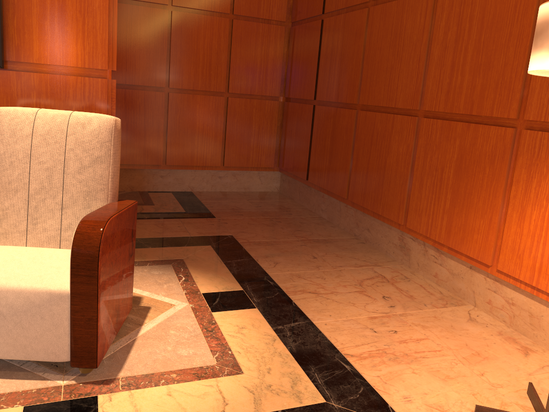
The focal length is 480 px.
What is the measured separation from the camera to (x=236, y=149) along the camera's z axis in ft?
17.2

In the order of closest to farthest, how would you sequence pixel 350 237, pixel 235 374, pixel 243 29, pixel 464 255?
1. pixel 235 374
2. pixel 464 255
3. pixel 350 237
4. pixel 243 29

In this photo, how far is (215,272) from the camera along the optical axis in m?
2.95

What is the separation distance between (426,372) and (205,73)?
149 inches

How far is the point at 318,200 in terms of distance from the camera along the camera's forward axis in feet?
15.3

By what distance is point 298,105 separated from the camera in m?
4.97

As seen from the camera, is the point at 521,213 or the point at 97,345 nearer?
the point at 97,345

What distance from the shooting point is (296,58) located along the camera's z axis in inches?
198

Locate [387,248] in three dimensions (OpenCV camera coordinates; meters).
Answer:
(0.85, 0.46, 3.57)

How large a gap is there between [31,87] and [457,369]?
2.49 meters

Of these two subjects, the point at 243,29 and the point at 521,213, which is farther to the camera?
the point at 243,29

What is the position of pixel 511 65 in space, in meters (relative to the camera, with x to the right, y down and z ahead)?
(1.24, -0.63, 2.48)

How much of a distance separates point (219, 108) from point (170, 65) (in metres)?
0.66

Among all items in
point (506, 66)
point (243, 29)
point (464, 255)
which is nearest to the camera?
point (506, 66)

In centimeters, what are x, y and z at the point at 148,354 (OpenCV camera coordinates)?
(-53, 70, 200)

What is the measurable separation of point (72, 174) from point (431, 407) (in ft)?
5.74

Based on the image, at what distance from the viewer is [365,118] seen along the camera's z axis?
3.78 m

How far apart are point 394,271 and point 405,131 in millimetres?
964

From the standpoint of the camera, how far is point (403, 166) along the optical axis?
10.9ft

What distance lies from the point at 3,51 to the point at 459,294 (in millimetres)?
2863

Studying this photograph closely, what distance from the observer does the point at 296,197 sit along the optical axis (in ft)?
16.8

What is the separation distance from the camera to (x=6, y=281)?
175 cm
